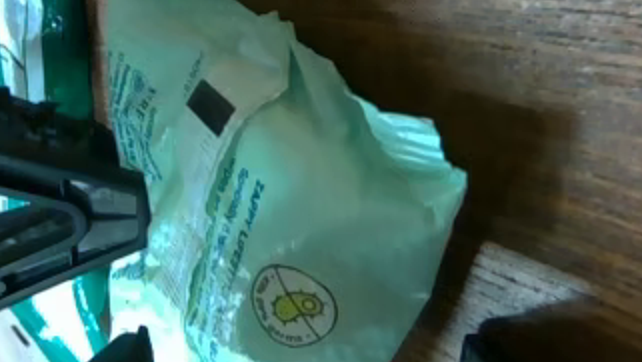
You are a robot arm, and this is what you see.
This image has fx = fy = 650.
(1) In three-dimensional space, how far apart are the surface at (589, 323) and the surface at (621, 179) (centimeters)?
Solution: 2.0 cm.
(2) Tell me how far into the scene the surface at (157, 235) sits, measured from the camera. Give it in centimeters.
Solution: 11.3 cm.
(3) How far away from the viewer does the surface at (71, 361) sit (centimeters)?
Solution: 24.9 cm.
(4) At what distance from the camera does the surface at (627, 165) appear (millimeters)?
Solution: 71 mm.
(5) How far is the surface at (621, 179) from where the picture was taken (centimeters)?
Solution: 7.2 cm.
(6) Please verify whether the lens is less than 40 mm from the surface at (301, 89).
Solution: No.
